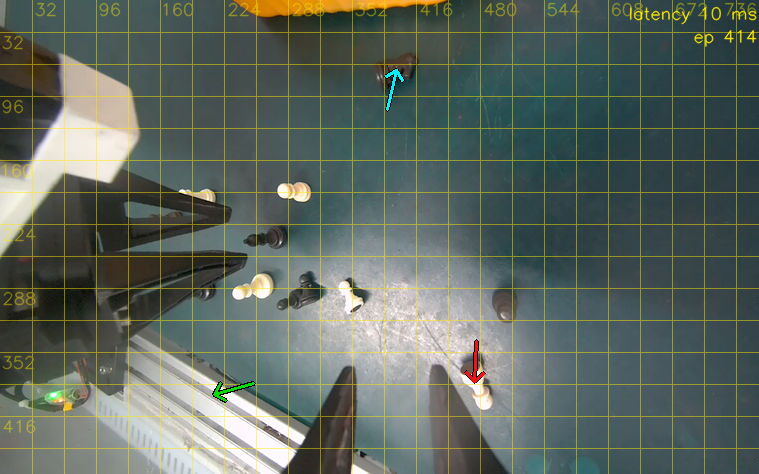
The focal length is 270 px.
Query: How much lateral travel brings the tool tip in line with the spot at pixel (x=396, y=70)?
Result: right 0.8 centimeters
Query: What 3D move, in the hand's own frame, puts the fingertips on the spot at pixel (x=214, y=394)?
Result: left 18.3 centimeters / down 18.3 centimeters / forward 11.8 centimeters
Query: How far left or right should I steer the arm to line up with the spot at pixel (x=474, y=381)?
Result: right 6.2 centimeters
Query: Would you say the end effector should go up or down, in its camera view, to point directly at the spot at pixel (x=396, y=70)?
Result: up
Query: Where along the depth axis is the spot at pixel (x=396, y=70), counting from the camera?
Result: 19.7 centimeters
